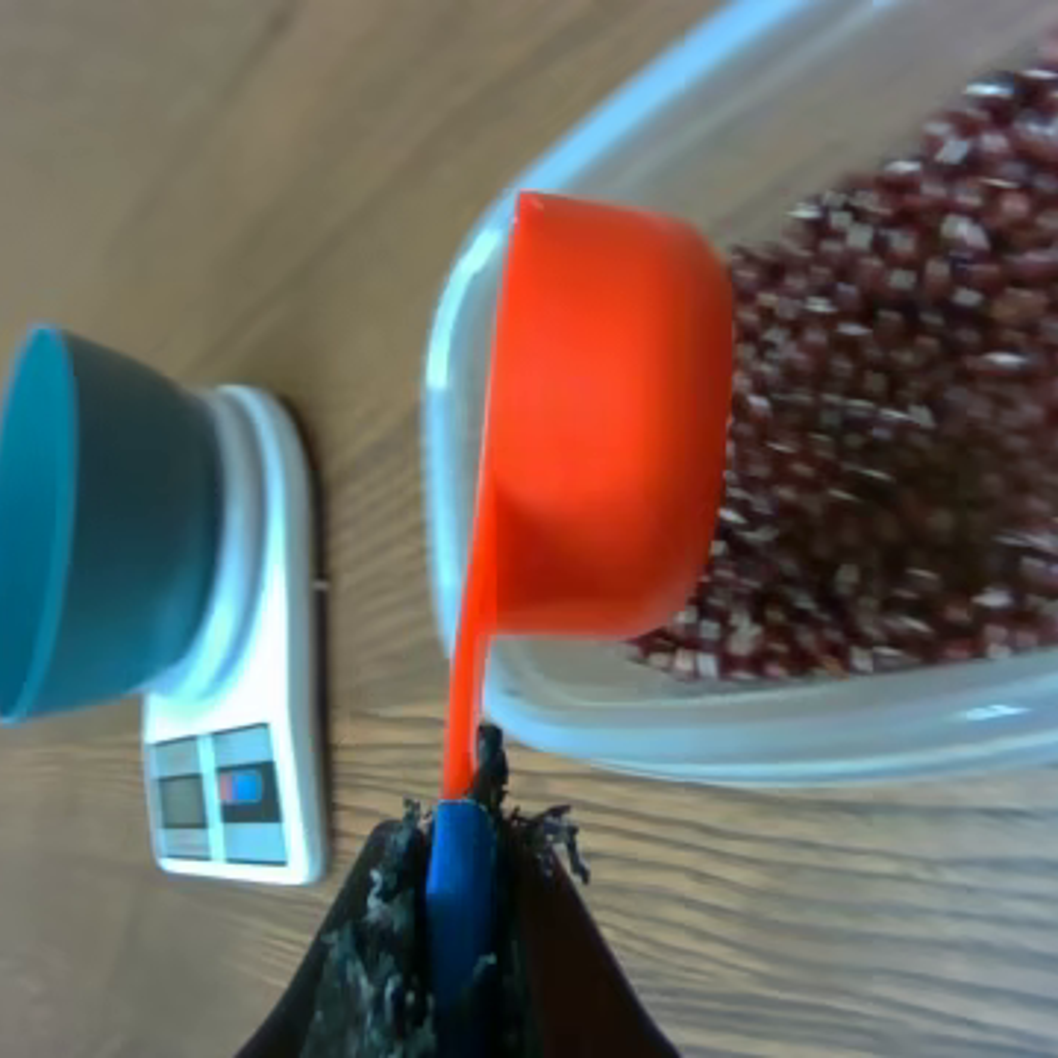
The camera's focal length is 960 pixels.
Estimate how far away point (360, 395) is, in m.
0.391
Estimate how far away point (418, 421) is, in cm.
35.5
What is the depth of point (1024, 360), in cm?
15.2
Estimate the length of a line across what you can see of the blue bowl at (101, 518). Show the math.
True size ~ 13.8 cm
Edge pixels: (86, 704), (114, 352)
Apparent size = sqrt((114 - 86)**2 + (704 - 352)**2) = 353 px
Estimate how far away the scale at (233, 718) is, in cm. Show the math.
True size ~ 20.7 cm
Edge pixels: (218, 389), (237, 877)
Apparent size = sqrt((237 - 218)**2 + (877 - 389)**2) = 488 px
Depth = focal length * true size / apparent size = 960 * 20.7 / 488 = 40.7 cm
